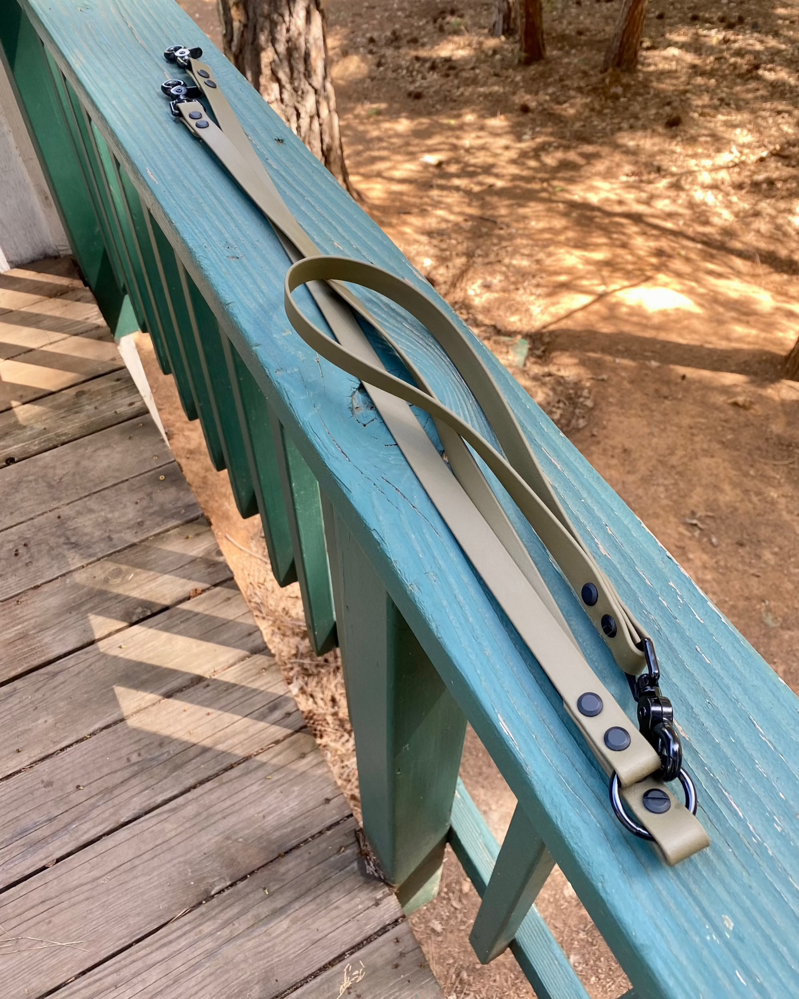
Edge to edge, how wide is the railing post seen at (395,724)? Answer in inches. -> Looks like 4.0 in.
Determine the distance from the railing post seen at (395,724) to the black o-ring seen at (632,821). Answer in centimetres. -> About 38.1 cm, straight-line.
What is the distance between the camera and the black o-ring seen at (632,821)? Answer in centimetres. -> Estimated at 51.8 cm.
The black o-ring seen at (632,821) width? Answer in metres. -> Something like 0.038 m.
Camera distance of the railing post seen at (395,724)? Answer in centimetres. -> 87.7 cm, roughly.
